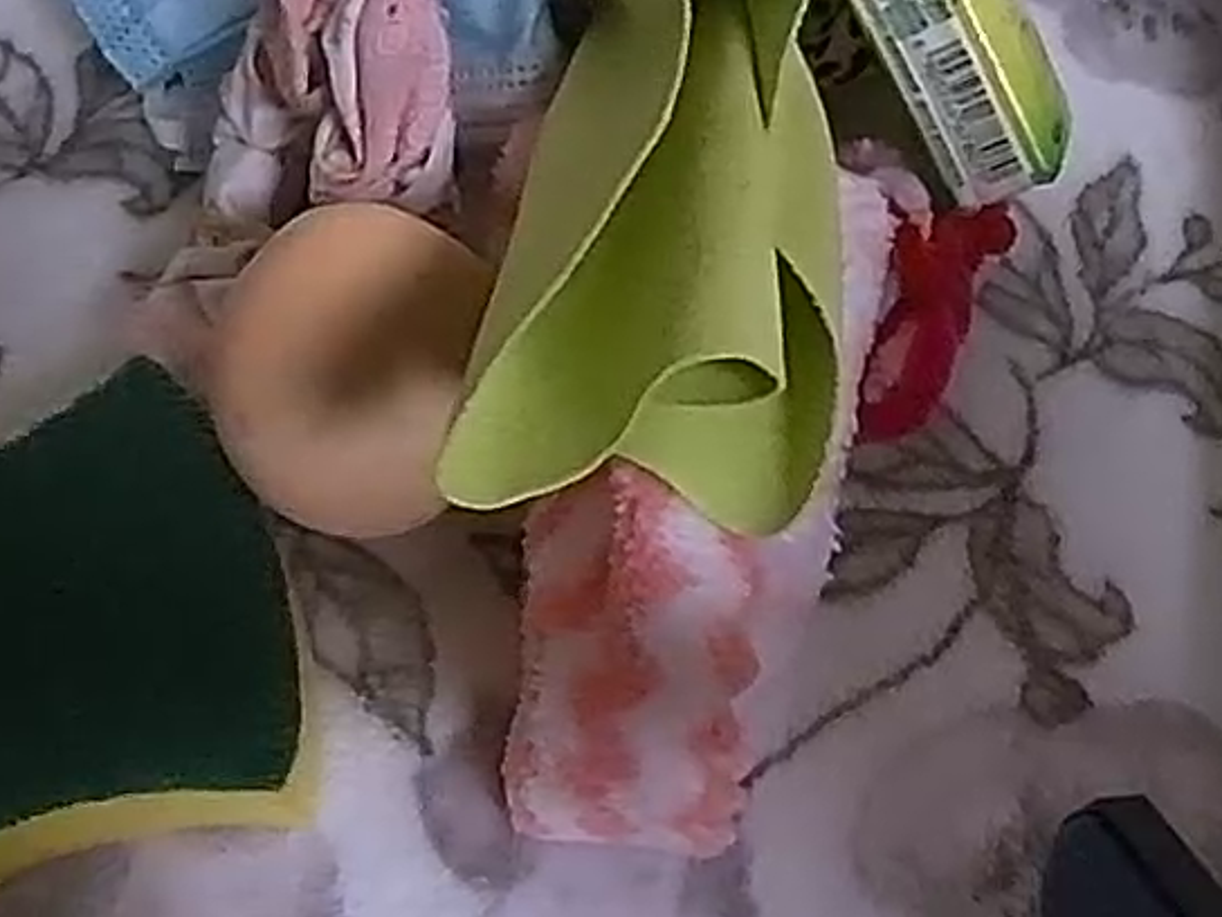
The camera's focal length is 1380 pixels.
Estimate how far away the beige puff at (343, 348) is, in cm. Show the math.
Physical size ~ 4.9 cm
Edge pixels: (303, 526), (377, 204)
Size in the image = sqrt((377 - 303)**2 + (526 - 204)**2) = 330 px
Distance from the camera = focal length * physical size / size in the image = 1380 * 4.9 / 330 = 20.5 cm
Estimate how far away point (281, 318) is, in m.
0.196
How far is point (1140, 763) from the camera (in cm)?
20.7
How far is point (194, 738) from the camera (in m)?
0.190
